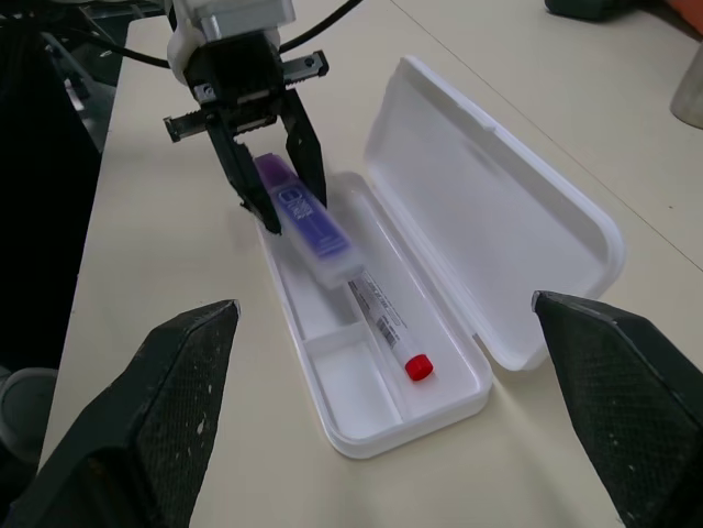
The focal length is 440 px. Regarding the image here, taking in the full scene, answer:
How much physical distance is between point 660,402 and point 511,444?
0.560 feet

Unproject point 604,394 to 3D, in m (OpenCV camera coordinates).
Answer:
(0.046, 0.023, 0.075)

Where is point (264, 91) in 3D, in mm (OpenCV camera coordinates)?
(-47, -102, 255)

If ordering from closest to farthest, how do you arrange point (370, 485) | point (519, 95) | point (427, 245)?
point (370, 485) → point (427, 245) → point (519, 95)

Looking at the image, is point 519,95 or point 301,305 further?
point 519,95

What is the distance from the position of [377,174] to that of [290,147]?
79 mm

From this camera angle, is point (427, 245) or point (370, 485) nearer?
point (370, 485)

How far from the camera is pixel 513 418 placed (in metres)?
0.22

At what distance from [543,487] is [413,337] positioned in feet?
0.31

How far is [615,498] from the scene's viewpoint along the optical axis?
72mm

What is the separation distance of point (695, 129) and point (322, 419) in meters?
0.44

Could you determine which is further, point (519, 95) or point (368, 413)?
point (519, 95)

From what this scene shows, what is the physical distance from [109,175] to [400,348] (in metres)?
0.30

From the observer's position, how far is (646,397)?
0.07 metres

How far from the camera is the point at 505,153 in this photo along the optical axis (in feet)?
0.69

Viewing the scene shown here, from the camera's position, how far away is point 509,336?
228mm

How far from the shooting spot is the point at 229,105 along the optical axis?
0.25 metres

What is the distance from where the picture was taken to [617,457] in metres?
0.07

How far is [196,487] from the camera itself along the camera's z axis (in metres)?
0.07

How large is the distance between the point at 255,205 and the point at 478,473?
0.19 metres

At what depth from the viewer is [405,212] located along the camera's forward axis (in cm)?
31.2

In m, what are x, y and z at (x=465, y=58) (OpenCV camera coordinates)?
(0.141, -0.239, 0.499)

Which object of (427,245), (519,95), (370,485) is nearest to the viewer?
(370,485)
